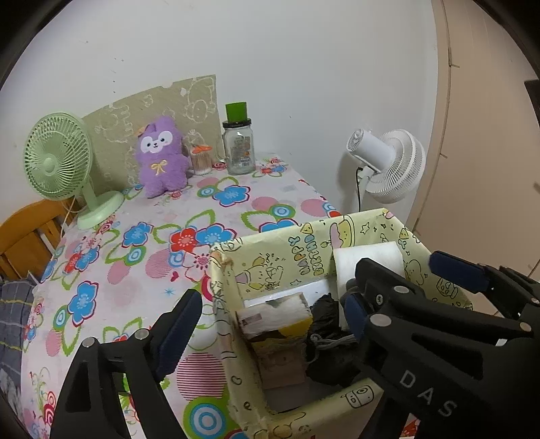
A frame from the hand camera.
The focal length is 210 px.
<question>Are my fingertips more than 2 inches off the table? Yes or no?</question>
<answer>yes</answer>
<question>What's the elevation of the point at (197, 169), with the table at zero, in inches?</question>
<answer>It's 0.7 inches up.</answer>
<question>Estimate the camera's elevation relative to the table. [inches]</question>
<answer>It's 8.7 inches up.</answer>
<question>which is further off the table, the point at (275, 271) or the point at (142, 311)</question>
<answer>It's the point at (275, 271).</answer>
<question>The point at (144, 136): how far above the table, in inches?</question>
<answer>Its height is 6.0 inches.</answer>
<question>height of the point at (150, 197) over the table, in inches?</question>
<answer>Its height is 0.0 inches.</answer>
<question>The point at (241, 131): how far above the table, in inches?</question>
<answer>It's 4.5 inches up.</answer>
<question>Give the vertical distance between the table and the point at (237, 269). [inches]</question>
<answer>Its height is 2.8 inches.</answer>
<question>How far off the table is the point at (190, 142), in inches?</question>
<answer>It's 3.3 inches up.</answer>
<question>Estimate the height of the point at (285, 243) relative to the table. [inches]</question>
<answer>It's 3.5 inches up.</answer>
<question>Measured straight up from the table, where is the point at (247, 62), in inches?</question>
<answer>It's 12.3 inches up.</answer>
